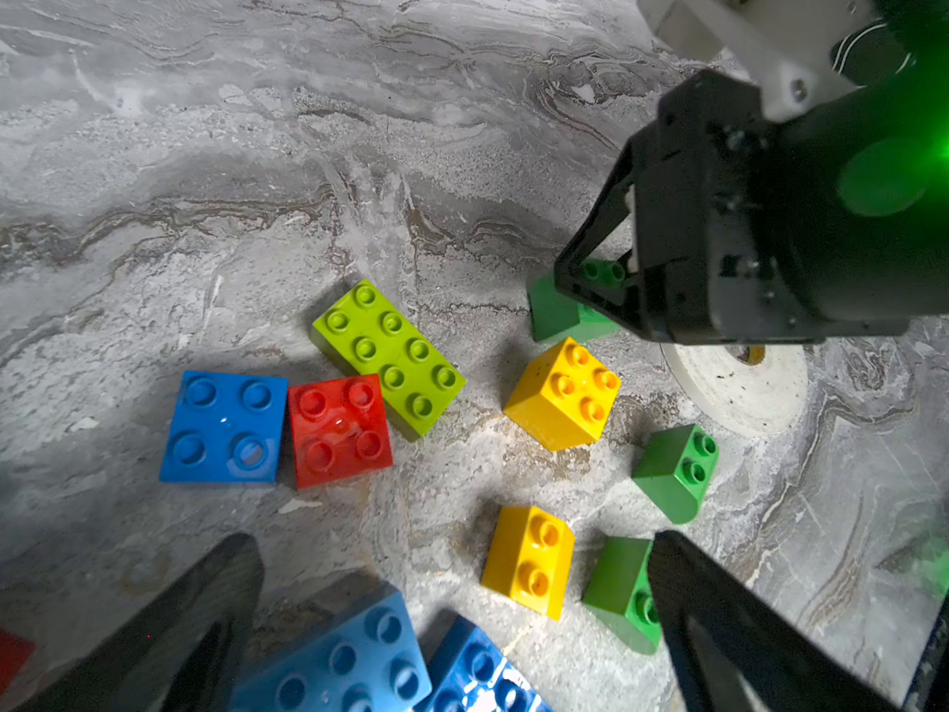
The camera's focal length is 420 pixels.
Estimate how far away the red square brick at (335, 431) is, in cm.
13.9
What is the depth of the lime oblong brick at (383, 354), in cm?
17.6
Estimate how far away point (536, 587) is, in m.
0.156
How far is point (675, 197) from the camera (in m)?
0.118
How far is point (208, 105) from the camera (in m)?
0.213
